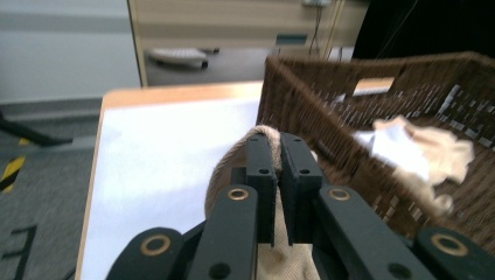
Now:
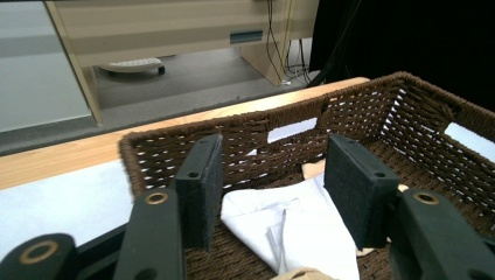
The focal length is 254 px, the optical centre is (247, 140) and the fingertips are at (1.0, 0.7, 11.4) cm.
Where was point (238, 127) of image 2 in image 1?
[339, 70]
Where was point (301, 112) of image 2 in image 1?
[385, 70]
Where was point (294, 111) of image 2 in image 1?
[380, 68]
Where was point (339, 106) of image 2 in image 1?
[413, 72]
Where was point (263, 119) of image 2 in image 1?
[356, 70]
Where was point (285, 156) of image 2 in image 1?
[364, 108]
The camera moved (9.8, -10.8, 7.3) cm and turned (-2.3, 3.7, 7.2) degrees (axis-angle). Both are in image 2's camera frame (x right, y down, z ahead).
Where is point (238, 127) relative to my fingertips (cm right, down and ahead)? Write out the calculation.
In image 1: (339, 70)
Lens distortion: small
Corrected for the turn = (339, 70) rotated by (2.3, -3.7, -7.2) degrees = (312, 50)
Parallax in y = 50 − 127 = -77 px
Pixels from centre = 50 − 140 = -90 px
Depth = (focal length × move down − pixels from centre × move ahead) / parallax = (254 × (-10.8) − (-90) × 7.3) / (-77) = (-2743.2 − (-657)) / (-77) = -2086.2 / (-77) = 27.1 cm
Right of the camera = (x − centre x) × depth / focal length = (238 − 247) × 27.1 / 254 = -1.0 cm
Down from the camera = (y − centre y) × depth / focal length = (127 − 140) × 27.1 / 254 = -1.4 cm
From the fingertips = (right, down, depth) − fingertips = (-1.0, -1.4, 27.1) − (1.0, 0.7, 11.4) = (-2.0, -2.1, 15.7) cm
Between the fingers? no
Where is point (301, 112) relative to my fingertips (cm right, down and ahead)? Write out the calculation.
In image 1: (385, 70)
Lens distortion: small
Corrected for the turn = (385, 70) rotated by (2.3, -3.7, -7.2) degrees = (356, 46)
Parallax in y = 46 − 112 = -66 px
Pixels from centre = 46 − 140 = -94 px
Depth = (focal length × move down − pixels from centre × move ahead) / parallax = (254 × (-10.8) − (-94) × 7.3) / (-66) = (-2743.2 − (-686.2)) / (-66) = -2057 / (-66) = 31.2 cm
Right of the camera = (x − centre x) × depth / focal length = (301 − 247) × 31.2 / 254 = 6.6 cm
Down from the camera = (y − centre y) × depth / focal length = (112 − 140) × 31.2 / 254 = -3.4 cm
From the fingertips = (right, down, depth) − fingertips = (6.6, -3.4, 31.2) − (1.0, 0.7, 11.4) = (5.6, -4.1, 19.8) cm
Between the fingers? no
